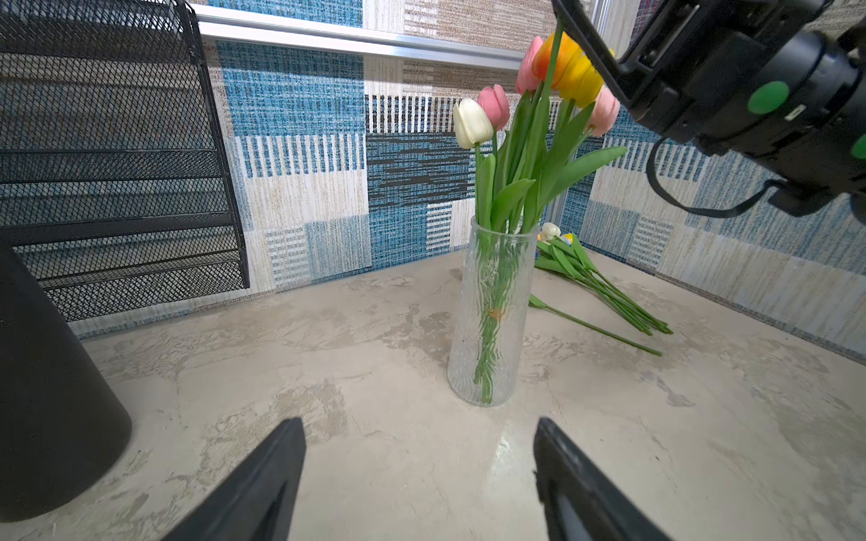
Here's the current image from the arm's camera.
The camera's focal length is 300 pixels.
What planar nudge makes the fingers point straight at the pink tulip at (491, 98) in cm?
7.8cm to the right and 8.8cm up, roughly.
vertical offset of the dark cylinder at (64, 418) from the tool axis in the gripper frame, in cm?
Move 13.3cm down.
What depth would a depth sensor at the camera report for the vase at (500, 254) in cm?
I'd say 28.5cm.
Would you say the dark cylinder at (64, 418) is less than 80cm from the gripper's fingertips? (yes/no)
Yes.
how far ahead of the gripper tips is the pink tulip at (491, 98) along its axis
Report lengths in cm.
Looks like 26.8cm.
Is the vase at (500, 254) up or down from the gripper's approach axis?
It's down.
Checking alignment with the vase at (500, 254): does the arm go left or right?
Right, no doubt.
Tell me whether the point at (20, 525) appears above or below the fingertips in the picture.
In the picture, the point at (20, 525) is below the fingertips.
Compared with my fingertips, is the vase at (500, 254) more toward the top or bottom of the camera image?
The vase at (500, 254) is closer to the top edge than the fingertips.
